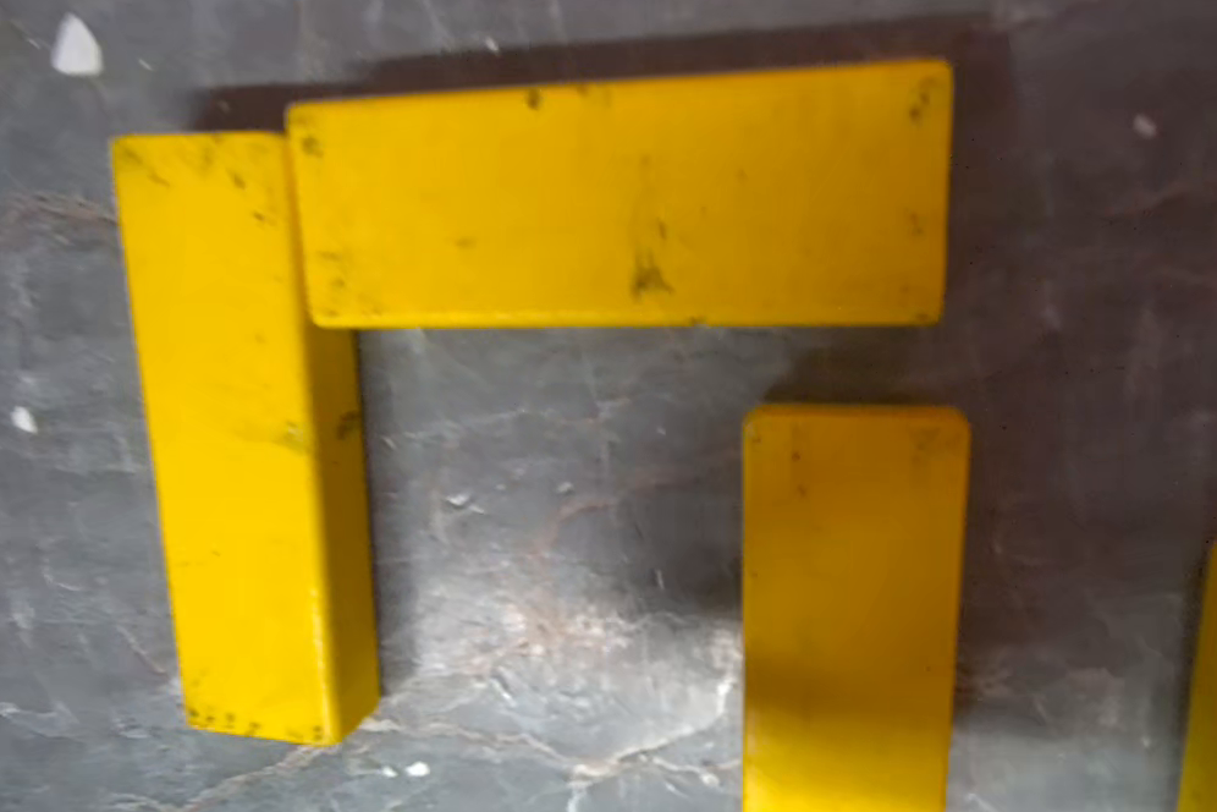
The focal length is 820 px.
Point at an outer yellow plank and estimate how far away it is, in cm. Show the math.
Position in the image: (738, 197)
Edge pixels: (299, 200), (946, 191)
Apparent span = sqrt((946 - 299)^2 + (200 - 191)^2) = 647 px
Physical span ≈ 9.0 cm
Distance from the camera = focal length * physical span / apparent span = 820 * 9.0 / 647 = 11.4 cm
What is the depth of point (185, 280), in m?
0.13
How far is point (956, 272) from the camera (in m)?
0.12
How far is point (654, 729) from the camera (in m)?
0.14
